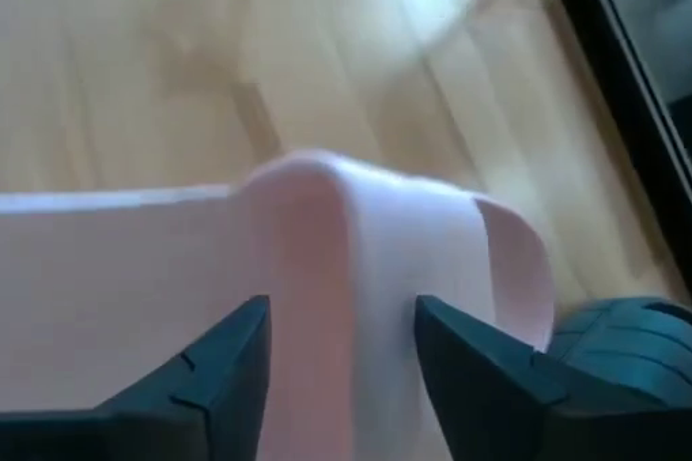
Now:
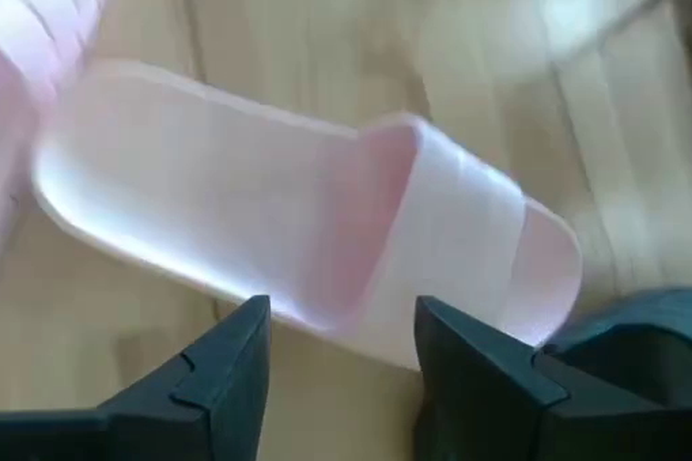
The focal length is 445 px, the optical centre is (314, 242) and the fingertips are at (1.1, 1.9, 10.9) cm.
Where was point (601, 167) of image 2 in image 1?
[485, 148]
